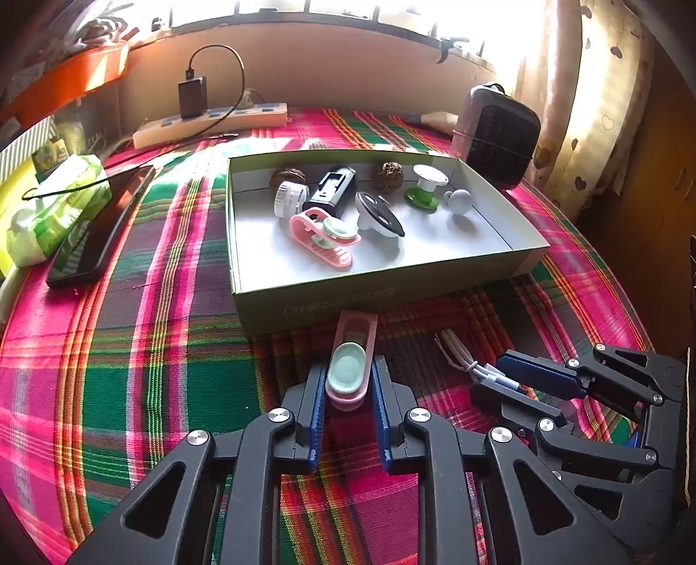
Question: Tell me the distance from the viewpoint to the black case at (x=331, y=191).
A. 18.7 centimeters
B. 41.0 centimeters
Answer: A

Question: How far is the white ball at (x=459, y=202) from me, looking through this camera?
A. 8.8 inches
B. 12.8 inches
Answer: A

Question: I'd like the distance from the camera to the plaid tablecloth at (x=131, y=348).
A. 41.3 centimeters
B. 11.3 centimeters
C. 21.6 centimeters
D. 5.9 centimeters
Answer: B

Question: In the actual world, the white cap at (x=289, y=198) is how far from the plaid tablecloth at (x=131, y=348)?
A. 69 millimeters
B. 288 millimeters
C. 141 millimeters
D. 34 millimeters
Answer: C

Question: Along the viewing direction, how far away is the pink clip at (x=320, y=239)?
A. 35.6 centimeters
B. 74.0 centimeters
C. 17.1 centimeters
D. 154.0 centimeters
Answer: C

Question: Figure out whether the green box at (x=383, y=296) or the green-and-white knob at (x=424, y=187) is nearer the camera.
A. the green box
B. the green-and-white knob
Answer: A

